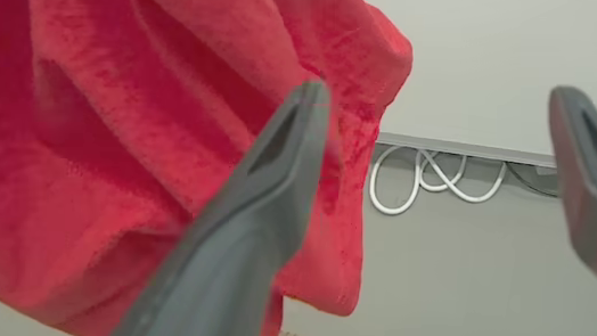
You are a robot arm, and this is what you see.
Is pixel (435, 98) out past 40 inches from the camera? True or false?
False
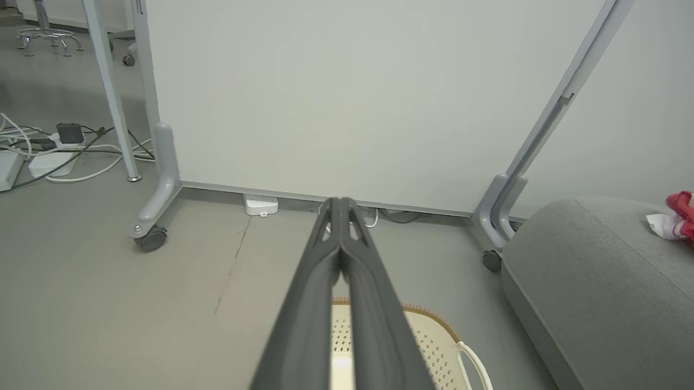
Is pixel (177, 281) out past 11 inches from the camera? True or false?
True
